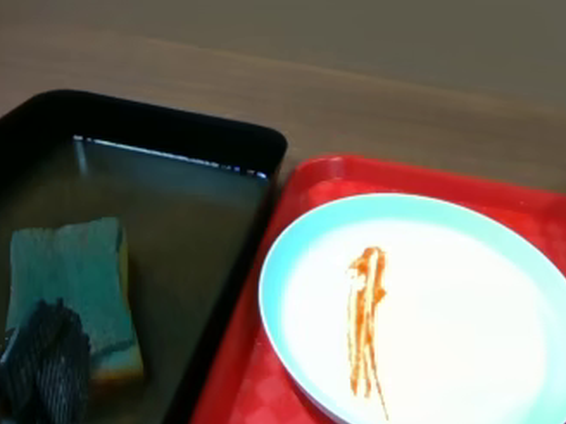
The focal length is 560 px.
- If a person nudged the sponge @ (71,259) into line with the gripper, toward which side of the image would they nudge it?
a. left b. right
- b.
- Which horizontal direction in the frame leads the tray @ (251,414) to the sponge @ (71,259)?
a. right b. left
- b.
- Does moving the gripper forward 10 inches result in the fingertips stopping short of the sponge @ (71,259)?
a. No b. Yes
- a.
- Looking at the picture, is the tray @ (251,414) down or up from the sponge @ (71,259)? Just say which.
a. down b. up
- a.
